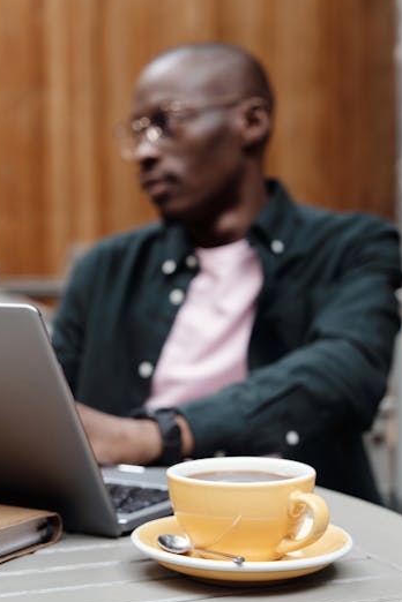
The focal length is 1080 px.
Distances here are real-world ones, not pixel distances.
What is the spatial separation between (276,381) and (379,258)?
355mm

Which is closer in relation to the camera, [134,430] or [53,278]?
[134,430]

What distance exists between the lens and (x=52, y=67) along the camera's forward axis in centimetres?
523

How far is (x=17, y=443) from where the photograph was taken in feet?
2.87

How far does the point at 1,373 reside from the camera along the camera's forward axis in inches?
32.9

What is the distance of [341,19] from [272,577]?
5.22m

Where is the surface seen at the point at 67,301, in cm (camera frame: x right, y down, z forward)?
(-23, 0, 188)

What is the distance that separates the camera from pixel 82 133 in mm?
5295

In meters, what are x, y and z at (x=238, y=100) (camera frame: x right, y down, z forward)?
(0.06, -0.33, 1.77)

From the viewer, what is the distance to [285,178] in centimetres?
563

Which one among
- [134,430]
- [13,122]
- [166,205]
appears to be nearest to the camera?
[134,430]

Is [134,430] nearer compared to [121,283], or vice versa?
[134,430]

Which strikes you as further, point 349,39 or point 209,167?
point 349,39

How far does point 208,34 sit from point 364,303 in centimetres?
414

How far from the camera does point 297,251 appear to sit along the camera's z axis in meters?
1.72

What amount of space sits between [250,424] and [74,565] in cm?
56

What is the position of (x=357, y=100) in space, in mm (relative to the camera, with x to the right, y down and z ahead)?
(833, -1065, 5693)

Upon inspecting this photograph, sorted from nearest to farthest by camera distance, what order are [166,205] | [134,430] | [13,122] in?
[134,430]
[166,205]
[13,122]

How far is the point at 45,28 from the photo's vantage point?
5.19 m

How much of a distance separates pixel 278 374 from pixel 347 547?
64 centimetres

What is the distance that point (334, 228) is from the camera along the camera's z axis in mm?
1743

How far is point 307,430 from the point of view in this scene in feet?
4.71

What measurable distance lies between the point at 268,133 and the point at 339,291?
338 mm
